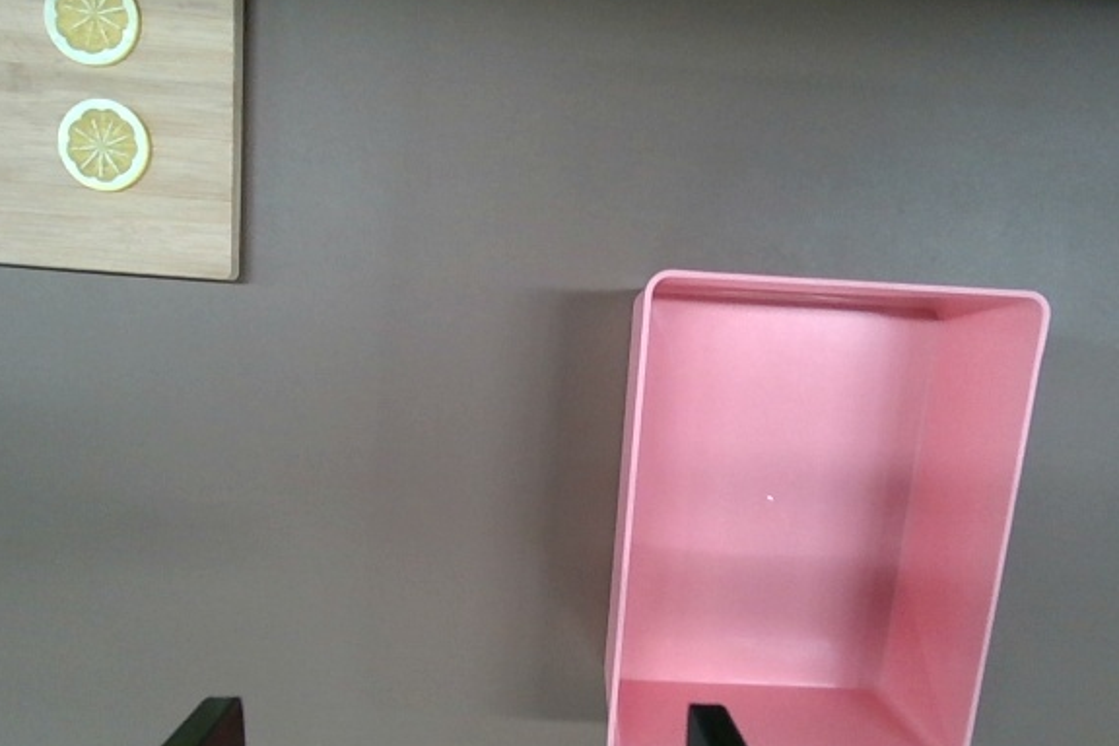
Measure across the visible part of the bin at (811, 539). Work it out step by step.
Physical size ≈ 25.2 cm
Opposite edges: (617, 516), (1007, 542)
Apparent size = sqrt((1007 - 617)^2 + (542 - 516)^2) = 391 px
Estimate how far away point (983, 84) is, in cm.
51.1
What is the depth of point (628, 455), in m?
0.48
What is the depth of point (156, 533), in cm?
56.5
